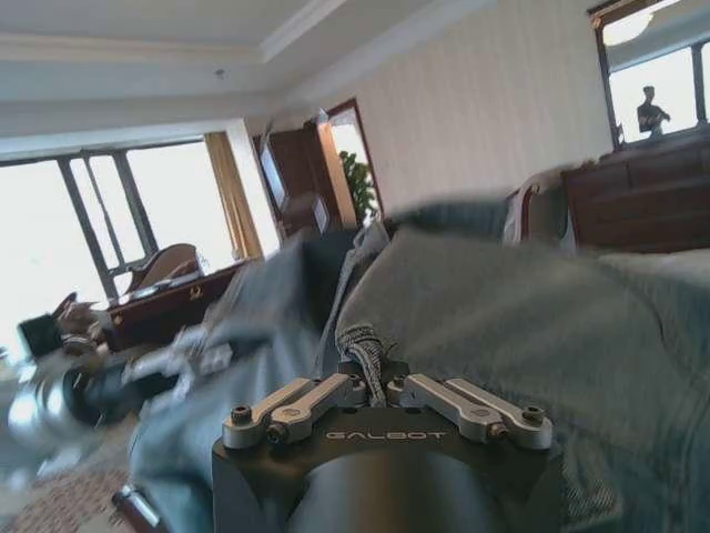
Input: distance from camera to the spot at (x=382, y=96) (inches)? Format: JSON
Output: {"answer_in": 174.4}
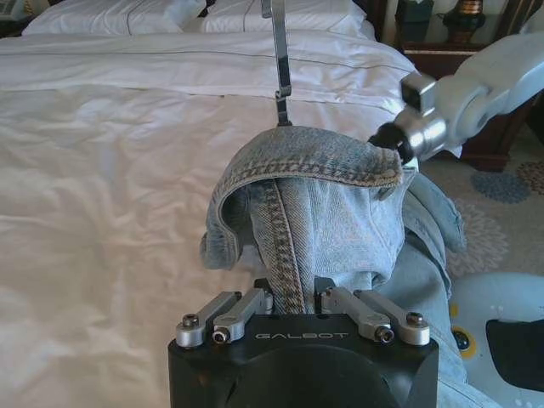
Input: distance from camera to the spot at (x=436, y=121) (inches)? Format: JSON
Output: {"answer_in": 18.6}
